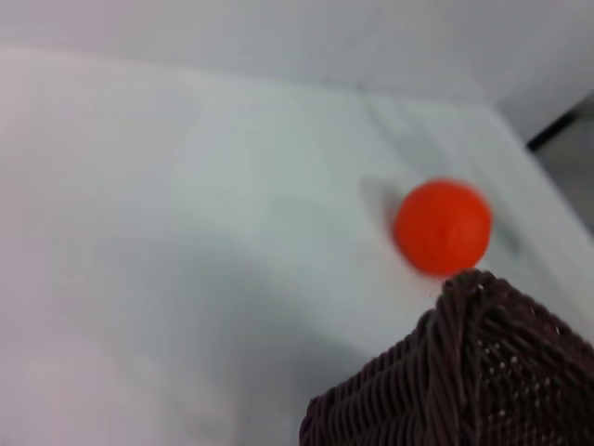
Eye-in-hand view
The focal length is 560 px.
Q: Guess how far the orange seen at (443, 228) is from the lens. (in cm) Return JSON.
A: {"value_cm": 45.3}
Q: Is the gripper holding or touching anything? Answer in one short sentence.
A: No gripper fingers can be seen, and nothing in view appears to be held.
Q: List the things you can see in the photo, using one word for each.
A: ball, basket, table, wall
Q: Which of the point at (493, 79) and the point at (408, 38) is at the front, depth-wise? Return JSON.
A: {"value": "point at (408, 38)"}
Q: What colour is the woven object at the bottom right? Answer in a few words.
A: Dark brown
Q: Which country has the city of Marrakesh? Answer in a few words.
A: Morocco
